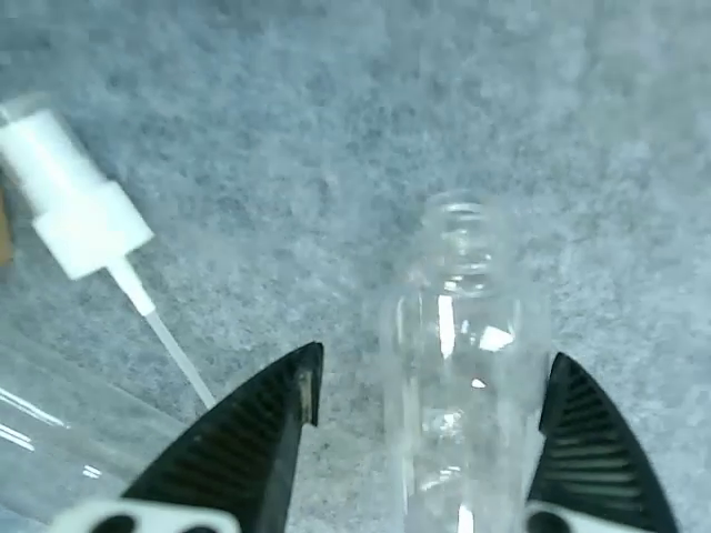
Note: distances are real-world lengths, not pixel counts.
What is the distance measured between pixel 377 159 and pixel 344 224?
0.020 m

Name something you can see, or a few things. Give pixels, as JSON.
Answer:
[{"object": "clear capless bottle", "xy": [467, 368]}]

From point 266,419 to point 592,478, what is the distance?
59 mm

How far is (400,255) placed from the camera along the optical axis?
0.454 feet

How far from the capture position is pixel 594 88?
0.117m

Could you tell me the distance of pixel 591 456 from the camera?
8.7 centimetres

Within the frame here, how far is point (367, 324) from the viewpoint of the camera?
0.149m

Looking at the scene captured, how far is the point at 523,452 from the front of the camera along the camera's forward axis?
6.23 inches

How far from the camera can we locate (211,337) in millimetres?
156

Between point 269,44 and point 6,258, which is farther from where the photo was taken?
point 6,258

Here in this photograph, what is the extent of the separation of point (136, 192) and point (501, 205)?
97 millimetres

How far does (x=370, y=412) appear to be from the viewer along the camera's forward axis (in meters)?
0.166

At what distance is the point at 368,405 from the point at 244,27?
11.5 centimetres

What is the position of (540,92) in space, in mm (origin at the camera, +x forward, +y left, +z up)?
(118, -40, 41)

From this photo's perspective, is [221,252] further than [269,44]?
Yes

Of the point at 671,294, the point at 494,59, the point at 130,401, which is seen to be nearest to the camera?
the point at 494,59

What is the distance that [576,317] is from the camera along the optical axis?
14.4 centimetres

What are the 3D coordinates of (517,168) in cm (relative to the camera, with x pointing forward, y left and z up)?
(12.6, -3.7, 2.5)
